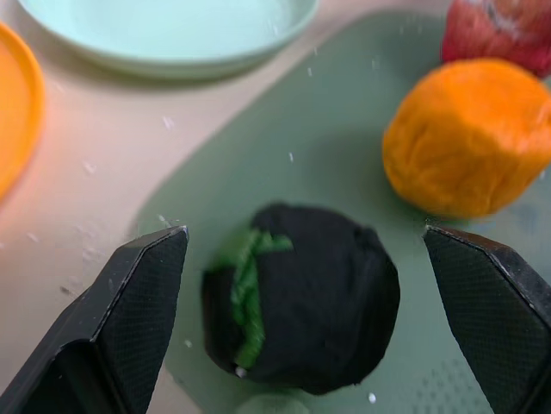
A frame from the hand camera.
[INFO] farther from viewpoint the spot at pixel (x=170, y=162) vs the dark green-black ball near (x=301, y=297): the spot at pixel (x=170, y=162)
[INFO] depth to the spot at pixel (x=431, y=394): 11.7 cm
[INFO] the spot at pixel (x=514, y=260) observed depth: 7.1 cm
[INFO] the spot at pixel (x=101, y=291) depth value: 6.4 cm
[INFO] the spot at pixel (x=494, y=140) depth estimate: 12.1 cm
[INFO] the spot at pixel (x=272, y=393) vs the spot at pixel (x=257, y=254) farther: the spot at pixel (x=272, y=393)
